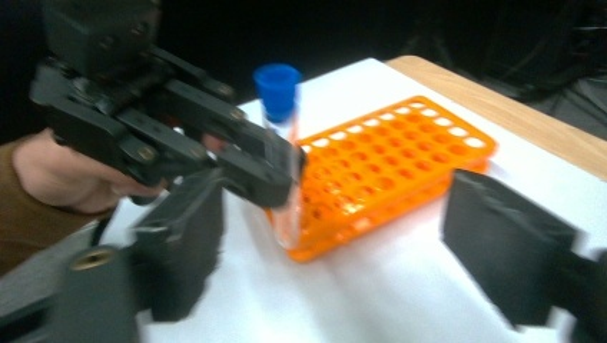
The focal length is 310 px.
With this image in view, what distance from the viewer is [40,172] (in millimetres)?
180

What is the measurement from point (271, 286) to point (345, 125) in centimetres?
19.7

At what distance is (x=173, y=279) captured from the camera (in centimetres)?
6.6

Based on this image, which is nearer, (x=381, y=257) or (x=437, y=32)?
(x=381, y=257)

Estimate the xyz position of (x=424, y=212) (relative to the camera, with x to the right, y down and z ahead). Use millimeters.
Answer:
(126, 43, 323)

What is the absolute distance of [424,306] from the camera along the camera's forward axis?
256mm

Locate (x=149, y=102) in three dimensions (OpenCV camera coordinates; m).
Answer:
(-0.084, -0.038, 0.169)

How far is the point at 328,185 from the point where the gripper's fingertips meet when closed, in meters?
0.194

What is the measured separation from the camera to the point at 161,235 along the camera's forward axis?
0.210 feet

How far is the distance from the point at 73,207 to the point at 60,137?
79mm

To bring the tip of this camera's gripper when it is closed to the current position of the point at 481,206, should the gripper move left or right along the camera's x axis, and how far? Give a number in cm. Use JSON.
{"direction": "right", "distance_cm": 3.7}

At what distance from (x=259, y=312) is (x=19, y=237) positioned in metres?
0.182

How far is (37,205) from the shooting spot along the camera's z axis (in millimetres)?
195

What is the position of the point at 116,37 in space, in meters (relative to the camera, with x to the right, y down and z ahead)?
(-0.088, -0.063, 0.145)

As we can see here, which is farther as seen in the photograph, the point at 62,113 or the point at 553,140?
the point at 553,140

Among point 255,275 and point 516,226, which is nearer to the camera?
point 516,226

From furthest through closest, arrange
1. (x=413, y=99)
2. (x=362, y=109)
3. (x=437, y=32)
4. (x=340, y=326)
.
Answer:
(x=437, y=32)
(x=362, y=109)
(x=413, y=99)
(x=340, y=326)

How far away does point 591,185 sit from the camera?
0.321 metres

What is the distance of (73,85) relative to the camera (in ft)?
0.488

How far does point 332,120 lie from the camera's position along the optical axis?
46.2cm

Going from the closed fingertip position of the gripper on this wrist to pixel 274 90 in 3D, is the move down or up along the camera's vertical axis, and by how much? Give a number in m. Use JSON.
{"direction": "up", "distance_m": 0.037}

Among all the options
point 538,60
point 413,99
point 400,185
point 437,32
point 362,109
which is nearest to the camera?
point 400,185

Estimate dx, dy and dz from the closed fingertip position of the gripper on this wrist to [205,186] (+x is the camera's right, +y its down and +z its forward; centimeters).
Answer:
(-3.5, -0.2, -3.0)

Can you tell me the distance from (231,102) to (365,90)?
0.369 metres

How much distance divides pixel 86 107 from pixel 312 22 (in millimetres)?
1098

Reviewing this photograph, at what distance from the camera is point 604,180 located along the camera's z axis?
12.72 inches

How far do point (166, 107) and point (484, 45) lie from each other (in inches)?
61.57
